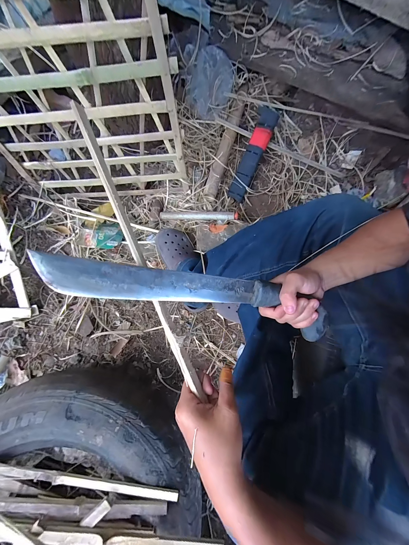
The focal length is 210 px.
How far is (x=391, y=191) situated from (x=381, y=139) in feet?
0.659

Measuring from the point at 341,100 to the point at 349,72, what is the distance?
8.1 cm

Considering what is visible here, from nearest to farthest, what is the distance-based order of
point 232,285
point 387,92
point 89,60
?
point 232,285 → point 89,60 → point 387,92

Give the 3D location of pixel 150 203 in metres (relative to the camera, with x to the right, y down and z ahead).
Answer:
(-0.189, -0.244, 0.737)

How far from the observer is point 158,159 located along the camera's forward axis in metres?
0.631

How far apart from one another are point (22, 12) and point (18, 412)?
0.766 metres

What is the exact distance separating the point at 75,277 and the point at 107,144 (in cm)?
52.7

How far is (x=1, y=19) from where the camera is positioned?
0.396 meters

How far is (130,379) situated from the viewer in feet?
1.987

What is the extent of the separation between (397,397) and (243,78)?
1043mm

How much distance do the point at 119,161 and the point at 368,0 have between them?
827mm

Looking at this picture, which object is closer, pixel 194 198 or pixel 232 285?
pixel 232 285

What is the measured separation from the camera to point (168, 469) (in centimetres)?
40.8

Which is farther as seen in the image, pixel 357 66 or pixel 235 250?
pixel 357 66

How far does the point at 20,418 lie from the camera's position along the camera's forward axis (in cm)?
42.2

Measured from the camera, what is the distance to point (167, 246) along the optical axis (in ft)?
2.099

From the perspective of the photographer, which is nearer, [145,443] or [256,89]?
[145,443]

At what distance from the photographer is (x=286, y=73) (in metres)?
0.746

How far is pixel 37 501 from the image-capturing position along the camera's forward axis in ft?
1.265

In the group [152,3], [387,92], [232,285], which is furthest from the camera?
[387,92]

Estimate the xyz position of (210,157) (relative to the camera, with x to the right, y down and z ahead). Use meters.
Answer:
(0.022, -0.404, 0.737)

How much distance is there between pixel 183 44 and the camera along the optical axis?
2.450 ft

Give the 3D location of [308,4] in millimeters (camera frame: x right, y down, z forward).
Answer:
(368, -954, 746)
